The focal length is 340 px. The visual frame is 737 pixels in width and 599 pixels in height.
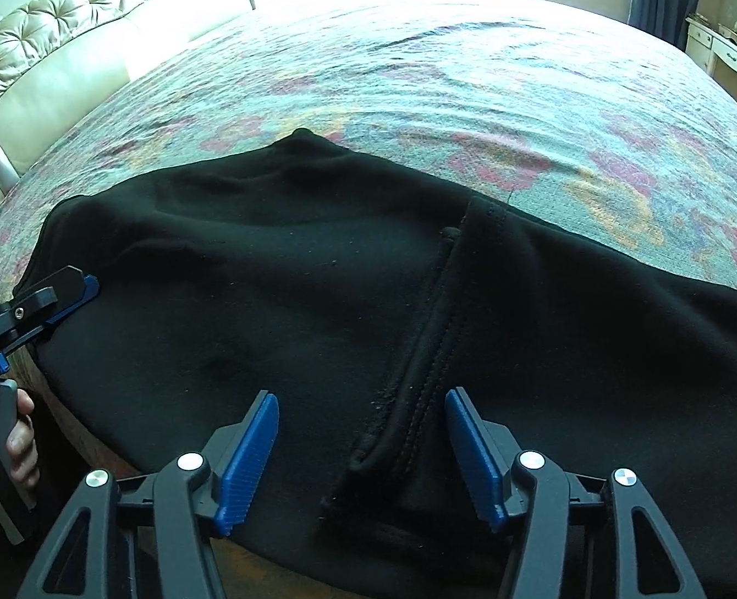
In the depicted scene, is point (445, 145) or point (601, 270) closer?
point (601, 270)

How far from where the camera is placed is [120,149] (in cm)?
35.5

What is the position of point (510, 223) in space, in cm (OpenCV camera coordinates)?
(6.2, -3.3, 13.5)

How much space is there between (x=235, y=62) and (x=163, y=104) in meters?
0.15

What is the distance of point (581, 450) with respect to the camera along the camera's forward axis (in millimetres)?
101

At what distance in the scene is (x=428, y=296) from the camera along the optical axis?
13.9 centimetres

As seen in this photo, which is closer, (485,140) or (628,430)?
(628,430)

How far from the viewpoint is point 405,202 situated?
0.18m

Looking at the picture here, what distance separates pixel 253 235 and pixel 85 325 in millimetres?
138

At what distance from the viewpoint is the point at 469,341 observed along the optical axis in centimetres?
12.6

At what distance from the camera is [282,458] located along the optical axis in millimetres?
116

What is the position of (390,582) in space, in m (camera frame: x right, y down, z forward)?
(0.008, 0.095, 0.083)

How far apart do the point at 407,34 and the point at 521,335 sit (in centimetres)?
53.3

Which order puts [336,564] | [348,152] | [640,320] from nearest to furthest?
[336,564] → [640,320] → [348,152]

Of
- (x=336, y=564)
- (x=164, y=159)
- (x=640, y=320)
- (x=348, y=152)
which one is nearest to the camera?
(x=336, y=564)

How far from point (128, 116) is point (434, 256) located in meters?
0.67

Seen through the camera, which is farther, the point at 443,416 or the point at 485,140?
the point at 485,140

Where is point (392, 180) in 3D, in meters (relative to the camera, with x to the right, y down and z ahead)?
(0.014, -0.069, 0.186)

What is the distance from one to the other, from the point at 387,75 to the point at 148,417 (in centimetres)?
38.0

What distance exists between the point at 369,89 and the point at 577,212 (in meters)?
0.24

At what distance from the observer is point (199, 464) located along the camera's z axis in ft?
0.21

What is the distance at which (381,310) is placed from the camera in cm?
14.5

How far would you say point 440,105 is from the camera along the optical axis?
261 millimetres
